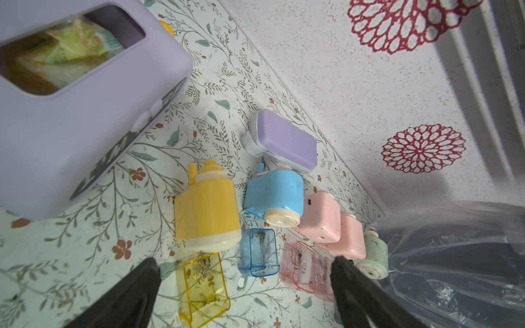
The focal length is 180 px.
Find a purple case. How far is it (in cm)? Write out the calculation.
Position in the image: (274, 139)
Endpoints: (275, 160), (291, 123)
Apparent size = √((291 − 275)² + (160 − 123)²) = 40 px
Real size ≈ 7.1 cm
Depth = focal length × real size ÷ apparent size = 180 × 7.1 ÷ 40 = 31.9 cm
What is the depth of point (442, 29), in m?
0.337
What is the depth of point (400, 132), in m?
0.488
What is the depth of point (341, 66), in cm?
44.0
